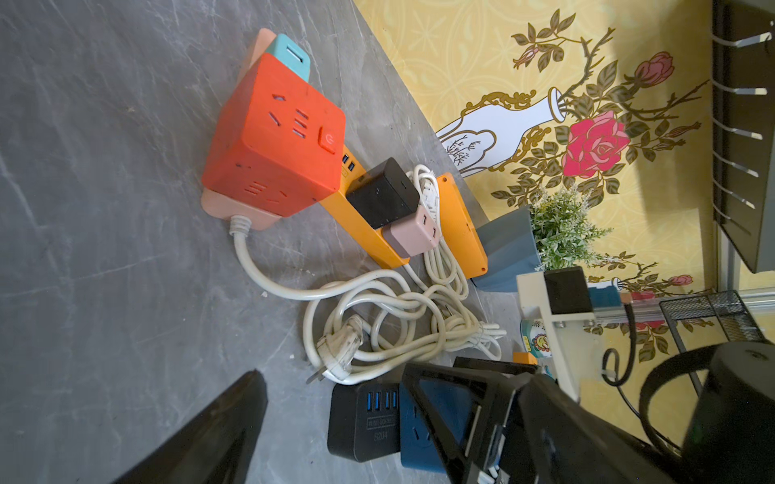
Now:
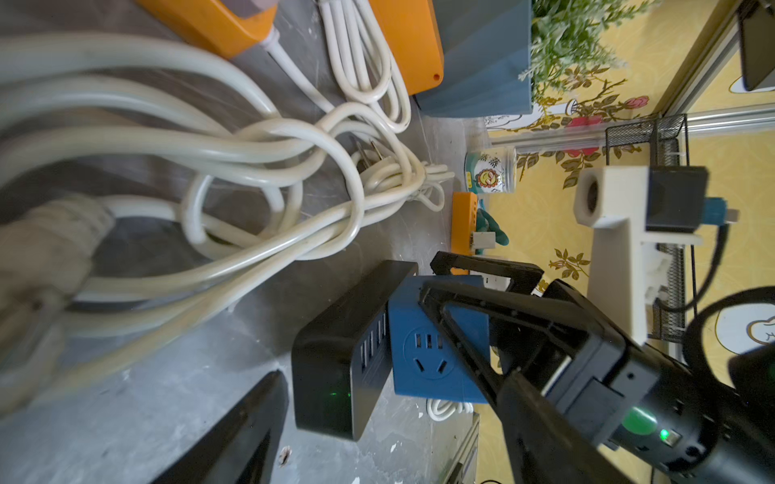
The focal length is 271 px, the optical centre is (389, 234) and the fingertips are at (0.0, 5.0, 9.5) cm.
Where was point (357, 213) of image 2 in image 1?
[441, 339]
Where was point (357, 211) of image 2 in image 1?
[442, 338]
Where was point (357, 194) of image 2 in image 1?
[442, 328]
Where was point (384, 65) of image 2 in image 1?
[452, 266]
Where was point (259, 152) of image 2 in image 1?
[404, 304]
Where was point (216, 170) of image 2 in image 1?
[389, 309]
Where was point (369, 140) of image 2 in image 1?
[445, 304]
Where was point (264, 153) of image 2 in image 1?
[405, 305]
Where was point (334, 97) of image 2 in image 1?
[427, 283]
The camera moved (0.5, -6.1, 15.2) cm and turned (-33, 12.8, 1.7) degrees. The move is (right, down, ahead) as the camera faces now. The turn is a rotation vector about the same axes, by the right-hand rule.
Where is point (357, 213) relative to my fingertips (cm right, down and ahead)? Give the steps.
Same point in image 1: (441, 339)
Lens distortion: small, but non-square pixels can throw off triangulation
Depth: about 14.4 cm
Right of the camera = (x - centre x) * depth / focal length = (357 - 389) * 14.4 / 271 = -1.7 cm
Down from the camera = (y - centre y) * depth / focal length = (213 - 234) * 14.4 / 271 = -1.1 cm
Offset = (right, down, depth) - fingertips = (-1.7, -1.1, 14.4) - (0.0, 5.0, 9.5) = (-1.7, -6.1, 4.9) cm
If I closed now, would that point be between the fingertips? no
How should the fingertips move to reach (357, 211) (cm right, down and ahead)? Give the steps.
Same point in image 1: (442, 338)
Lens distortion: small, but non-square pixels can throw off triangulation
Depth: about 14.4 cm
Right of the camera = (x - centre x) * depth / focal length = (357 - 389) * 14.4 / 271 = -1.7 cm
Down from the camera = (y - centre y) * depth / focal length = (211 - 234) * 14.4 / 271 = -1.2 cm
Offset = (right, down, depth) - fingertips = (-1.7, -1.2, 14.4) - (0.0, 5.0, 9.5) = (-1.7, -6.2, 4.9) cm
If I closed now, would that point be between the fingertips? no
